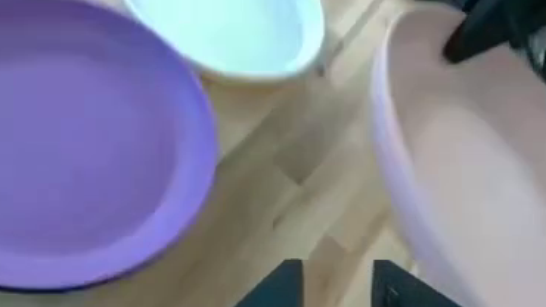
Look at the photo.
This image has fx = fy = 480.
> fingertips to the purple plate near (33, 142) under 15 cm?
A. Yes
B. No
B
